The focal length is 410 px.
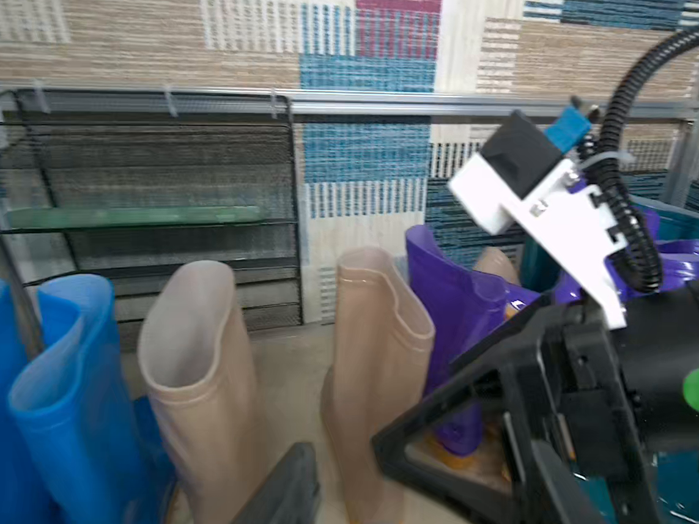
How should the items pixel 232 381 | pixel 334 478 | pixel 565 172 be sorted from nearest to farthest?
1. pixel 565 172
2. pixel 232 381
3. pixel 334 478

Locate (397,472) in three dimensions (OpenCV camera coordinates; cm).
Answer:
(2.0, 7.5, 16.2)

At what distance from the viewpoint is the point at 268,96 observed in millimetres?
592

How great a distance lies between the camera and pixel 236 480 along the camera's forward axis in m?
0.389

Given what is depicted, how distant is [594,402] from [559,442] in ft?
0.053

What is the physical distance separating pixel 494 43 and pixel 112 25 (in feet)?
1.759

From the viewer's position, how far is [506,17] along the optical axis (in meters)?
0.601

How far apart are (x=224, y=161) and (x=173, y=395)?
16.91 inches

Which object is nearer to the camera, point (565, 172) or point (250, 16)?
point (565, 172)

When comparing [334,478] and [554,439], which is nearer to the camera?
[554,439]

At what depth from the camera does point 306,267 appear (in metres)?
0.772

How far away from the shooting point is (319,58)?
607mm

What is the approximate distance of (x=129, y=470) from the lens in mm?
421

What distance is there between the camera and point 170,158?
2.100 feet

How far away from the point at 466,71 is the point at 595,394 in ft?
2.055

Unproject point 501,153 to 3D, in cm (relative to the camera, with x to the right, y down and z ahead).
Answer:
(6.3, -4.2, 16.0)

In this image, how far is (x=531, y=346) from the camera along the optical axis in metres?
0.120

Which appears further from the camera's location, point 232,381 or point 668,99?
point 668,99

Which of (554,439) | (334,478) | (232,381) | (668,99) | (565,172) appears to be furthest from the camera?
(668,99)

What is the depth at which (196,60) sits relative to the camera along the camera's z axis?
1.951 ft

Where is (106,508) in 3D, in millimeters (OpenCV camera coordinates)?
(-181, 176, 370)

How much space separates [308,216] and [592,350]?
2.083ft

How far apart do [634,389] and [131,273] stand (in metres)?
0.729
